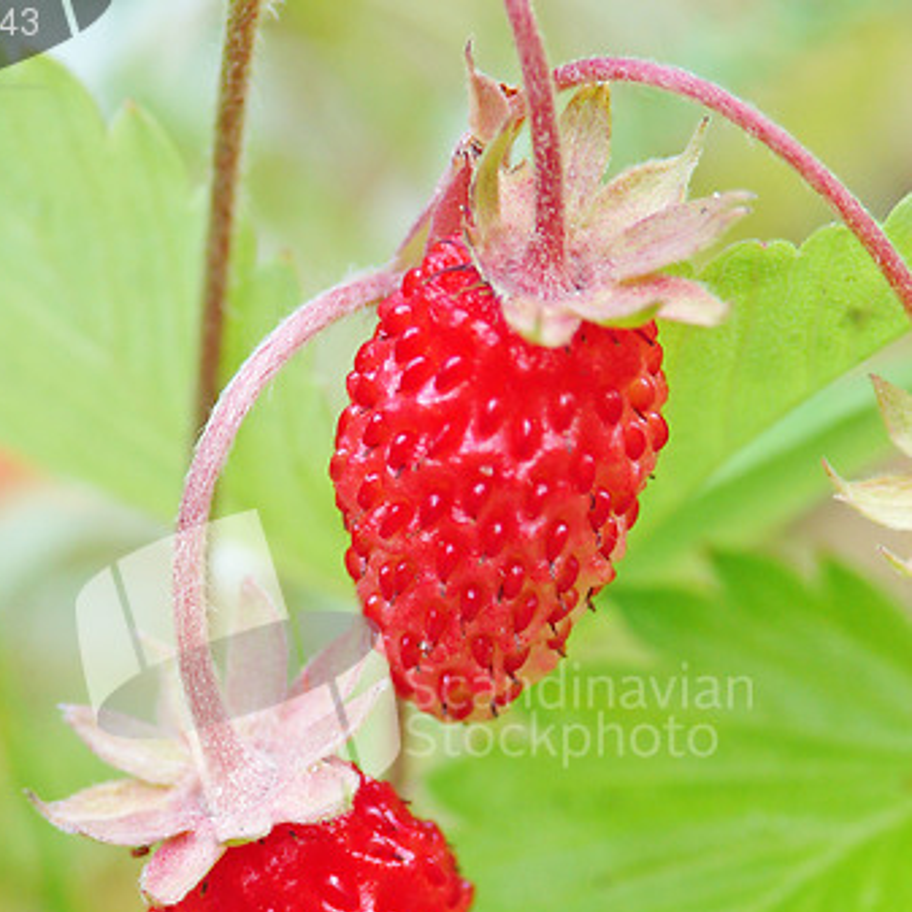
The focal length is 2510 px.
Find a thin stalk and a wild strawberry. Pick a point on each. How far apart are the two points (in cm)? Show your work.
Thin stalk: pixel (201, 515), depth ≈ 7.4 cm
Wild strawberry: pixel (515, 409), depth ≈ 7.5 cm
Offset across the image ≈ 1.0 cm
Depth offset = 7.5 - 7.4 = 0.1 cm
Total distance = sqrt(offset across the image^2 + depth offset^2) = sqrt(1.0^2 + 0.1^2) = 1.0 cm
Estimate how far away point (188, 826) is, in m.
0.08
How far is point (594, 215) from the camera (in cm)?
7.6
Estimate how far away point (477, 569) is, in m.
0.07
